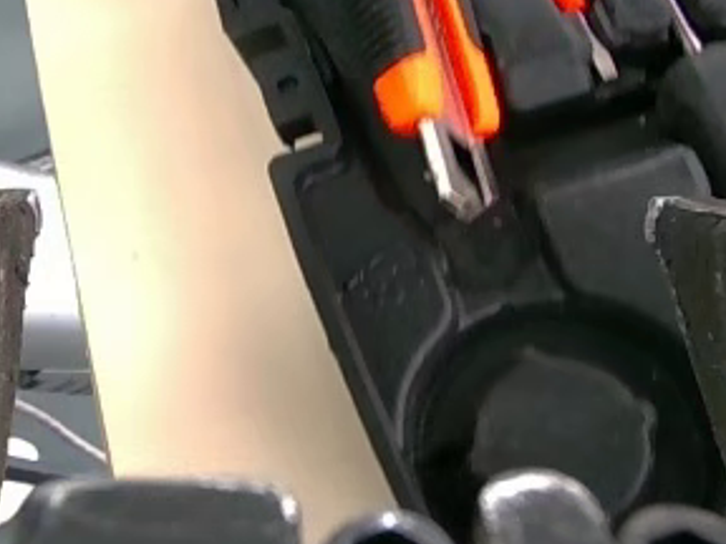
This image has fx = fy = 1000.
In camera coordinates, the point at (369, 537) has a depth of fifty-six millimetres.
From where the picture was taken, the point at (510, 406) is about one hundred ninety-five millimetres away.
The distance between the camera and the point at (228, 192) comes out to two hundred forty-two millimetres.
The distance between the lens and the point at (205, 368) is two hundred twenty-three millimetres.
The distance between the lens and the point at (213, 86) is two hundred fifty-five millimetres.
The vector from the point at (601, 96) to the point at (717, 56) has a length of twenty-six millimetres.
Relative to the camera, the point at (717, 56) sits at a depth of two hundred twelve millimetres.
